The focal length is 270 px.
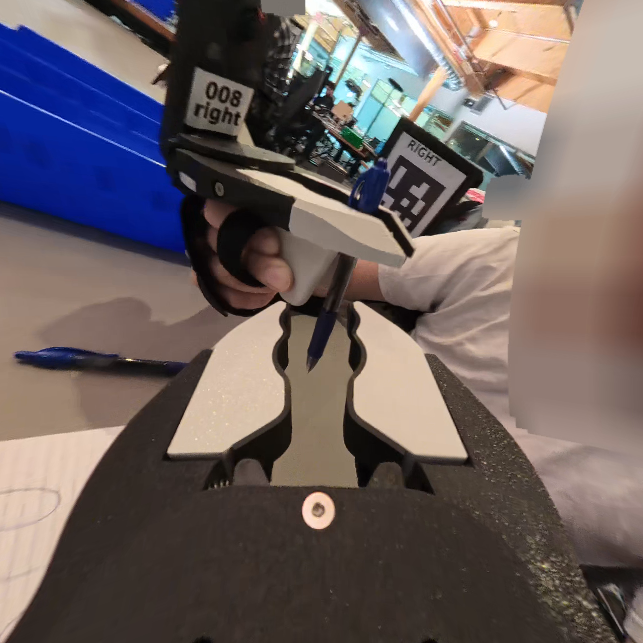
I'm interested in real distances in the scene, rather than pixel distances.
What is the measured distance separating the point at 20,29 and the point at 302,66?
6223mm

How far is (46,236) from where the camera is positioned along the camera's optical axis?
25.8cm

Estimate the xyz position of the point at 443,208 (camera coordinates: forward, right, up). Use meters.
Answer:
(0.724, 0.328, 0.302)

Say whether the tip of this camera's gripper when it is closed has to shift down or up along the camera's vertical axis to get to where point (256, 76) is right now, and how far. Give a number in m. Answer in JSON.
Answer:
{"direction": "up", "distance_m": 0.141}

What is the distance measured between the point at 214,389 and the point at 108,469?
28 millimetres

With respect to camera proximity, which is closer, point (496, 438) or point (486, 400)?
point (496, 438)

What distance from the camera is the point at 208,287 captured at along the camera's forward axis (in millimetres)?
188

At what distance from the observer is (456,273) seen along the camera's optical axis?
37.6 centimetres

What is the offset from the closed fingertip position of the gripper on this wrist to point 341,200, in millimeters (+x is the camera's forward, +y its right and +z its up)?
(5, 12, 59)

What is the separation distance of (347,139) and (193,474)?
4.82 meters

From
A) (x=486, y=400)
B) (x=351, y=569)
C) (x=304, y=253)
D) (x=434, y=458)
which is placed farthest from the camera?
(x=486, y=400)

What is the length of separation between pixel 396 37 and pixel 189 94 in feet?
23.15

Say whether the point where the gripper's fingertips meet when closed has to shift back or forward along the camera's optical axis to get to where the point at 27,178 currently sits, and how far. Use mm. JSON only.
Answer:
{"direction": "forward", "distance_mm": 101}

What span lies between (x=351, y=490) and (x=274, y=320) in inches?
2.81

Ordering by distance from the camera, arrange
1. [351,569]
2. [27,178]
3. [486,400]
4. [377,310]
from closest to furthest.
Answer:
[351,569] → [27,178] → [486,400] → [377,310]

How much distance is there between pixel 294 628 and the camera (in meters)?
0.04

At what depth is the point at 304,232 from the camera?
12.5cm

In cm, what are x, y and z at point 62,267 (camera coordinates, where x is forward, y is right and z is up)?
(24.6, -23.6, 5.0)

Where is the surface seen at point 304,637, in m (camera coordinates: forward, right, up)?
(0.037, -0.002, -0.043)

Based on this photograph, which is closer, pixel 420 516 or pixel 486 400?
pixel 420 516

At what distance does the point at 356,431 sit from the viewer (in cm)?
7.1

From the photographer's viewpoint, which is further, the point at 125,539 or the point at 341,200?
the point at 341,200

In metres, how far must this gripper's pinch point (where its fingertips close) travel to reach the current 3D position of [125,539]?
0.11

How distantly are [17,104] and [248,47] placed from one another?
20.1cm

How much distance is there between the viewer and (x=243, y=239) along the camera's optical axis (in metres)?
0.14

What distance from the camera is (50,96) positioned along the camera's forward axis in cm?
34.0

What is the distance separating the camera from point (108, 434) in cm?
18.2
